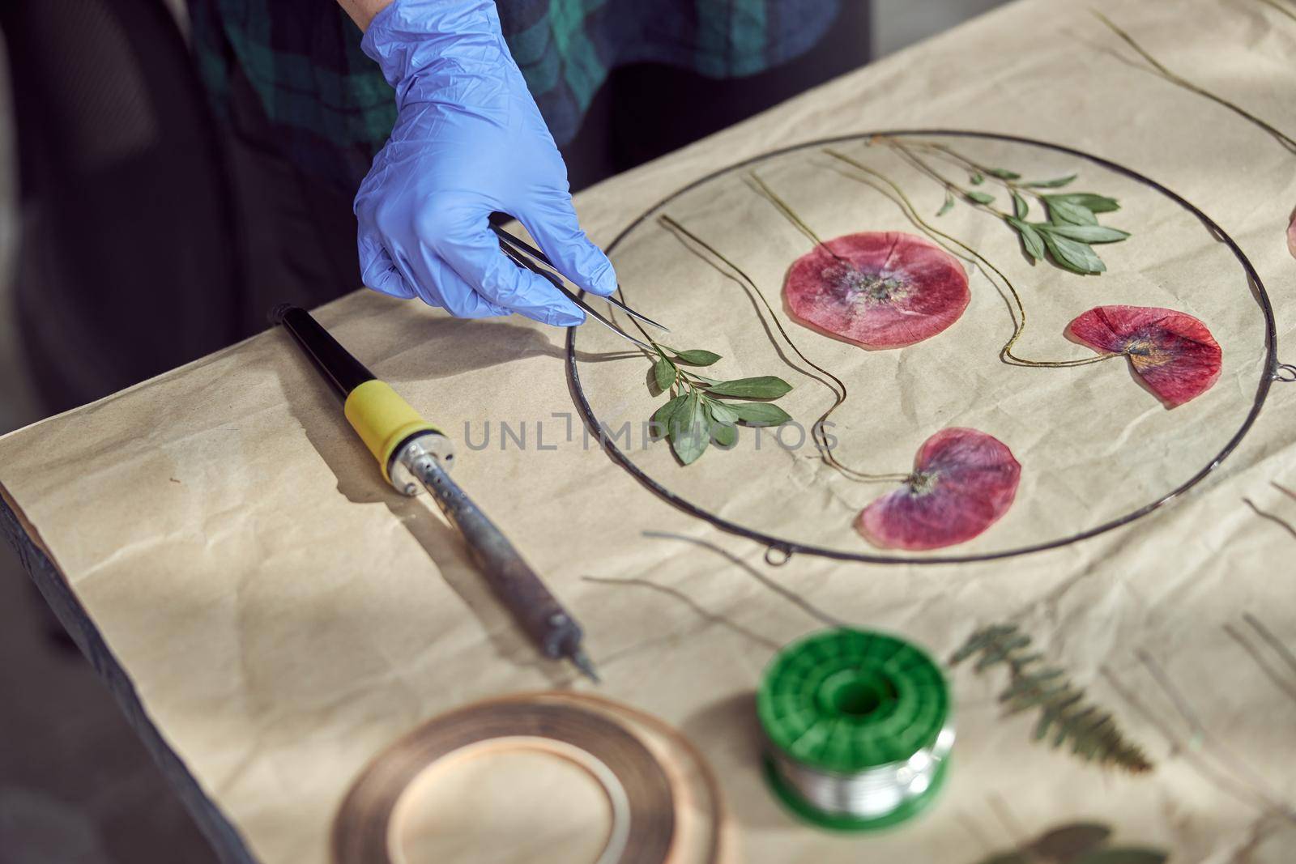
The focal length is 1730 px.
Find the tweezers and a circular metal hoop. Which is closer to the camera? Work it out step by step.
Tweezers: at (551, 274), depth ~ 75.1 cm
Circular metal hoop: at (930, 559), depth ~ 62.9 cm
Depths: 62.9 < 75.1
Answer: circular metal hoop
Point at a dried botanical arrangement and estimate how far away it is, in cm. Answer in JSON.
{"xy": [1036, 236], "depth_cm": 74.6}
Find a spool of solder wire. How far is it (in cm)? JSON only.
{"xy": [855, 728], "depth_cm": 55.4}
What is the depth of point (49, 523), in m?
0.668
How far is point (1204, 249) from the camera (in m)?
0.728
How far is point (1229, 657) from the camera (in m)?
0.591
